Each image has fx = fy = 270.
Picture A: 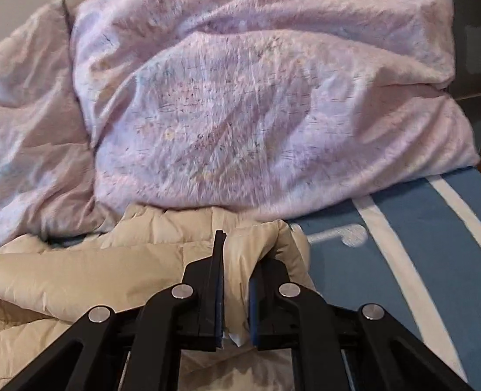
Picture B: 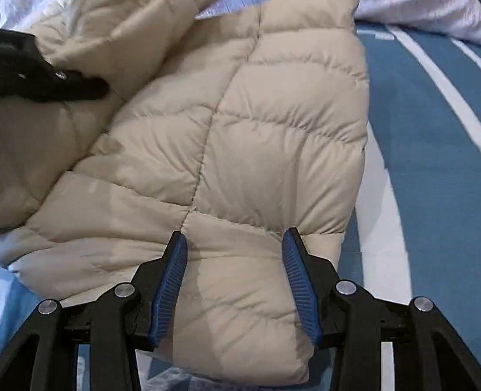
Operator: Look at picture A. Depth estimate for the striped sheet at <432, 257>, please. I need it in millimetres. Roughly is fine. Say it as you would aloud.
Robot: Two hundred thirty-seven millimetres
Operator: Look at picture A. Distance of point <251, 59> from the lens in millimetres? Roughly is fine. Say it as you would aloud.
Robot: Two hundred thirty-nine millimetres
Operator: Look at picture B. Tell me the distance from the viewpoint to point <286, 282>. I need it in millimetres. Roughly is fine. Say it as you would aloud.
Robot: One hundred two millimetres
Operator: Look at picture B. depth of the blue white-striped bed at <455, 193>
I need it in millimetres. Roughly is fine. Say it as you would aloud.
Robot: One hundred thirty-seven millimetres
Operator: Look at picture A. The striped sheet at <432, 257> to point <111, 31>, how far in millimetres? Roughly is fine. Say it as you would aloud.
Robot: Four hundred thirty-eight millimetres
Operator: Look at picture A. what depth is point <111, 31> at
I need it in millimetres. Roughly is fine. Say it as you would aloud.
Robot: Two hundred thirty-four millimetres
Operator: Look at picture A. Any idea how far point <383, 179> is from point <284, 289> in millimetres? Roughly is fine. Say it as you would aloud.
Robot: Two hundred seventy-six millimetres
